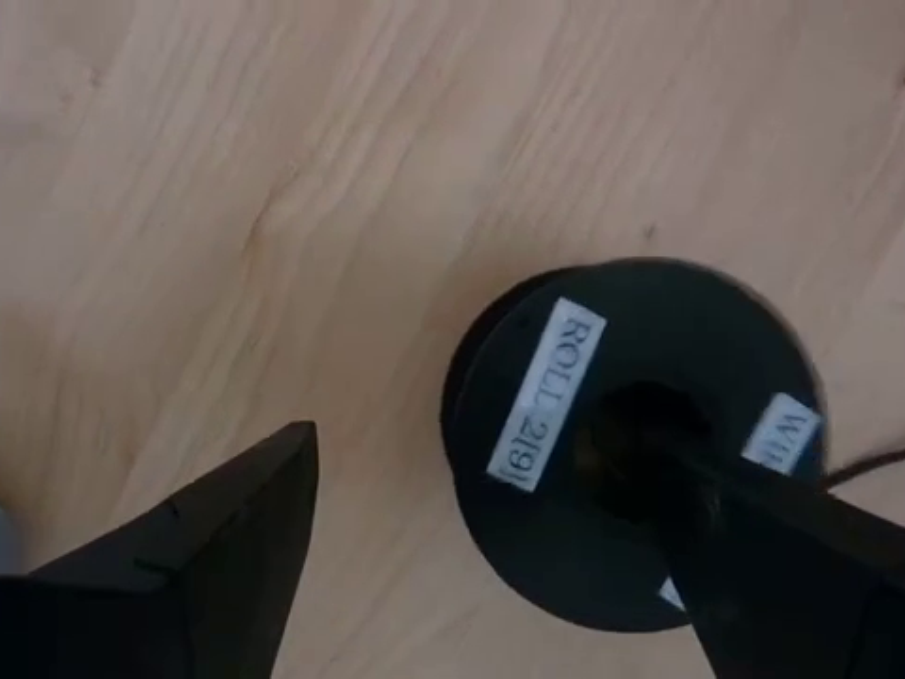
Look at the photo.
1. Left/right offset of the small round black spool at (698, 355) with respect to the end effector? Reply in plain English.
I need to move sideways to line up with the small round black spool at (698, 355), and the move is 3.8 centimetres right.
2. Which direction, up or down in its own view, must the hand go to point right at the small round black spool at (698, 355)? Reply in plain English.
To line up on the small round black spool at (698, 355), the camera view shows the gripper should go up.
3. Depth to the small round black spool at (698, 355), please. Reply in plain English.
By my estimate, the small round black spool at (698, 355) is 10.6 centimetres from the camera.
